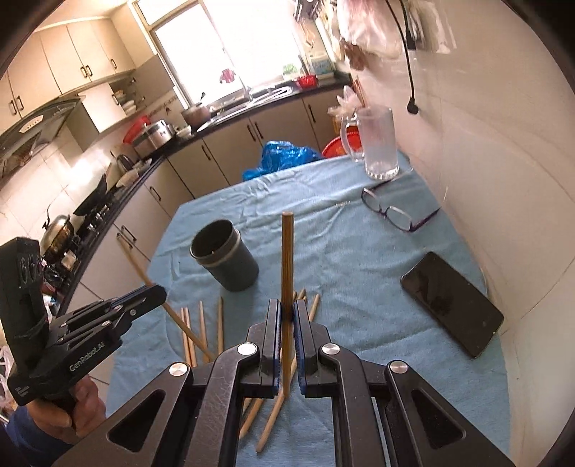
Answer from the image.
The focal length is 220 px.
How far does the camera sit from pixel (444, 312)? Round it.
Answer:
22 cm.
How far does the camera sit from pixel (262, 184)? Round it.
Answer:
59 cm.
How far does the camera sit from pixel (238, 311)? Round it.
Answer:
34 cm.
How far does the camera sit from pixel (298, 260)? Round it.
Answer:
37 cm.
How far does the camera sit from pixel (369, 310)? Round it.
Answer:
27 cm.
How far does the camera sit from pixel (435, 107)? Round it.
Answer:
37 cm.
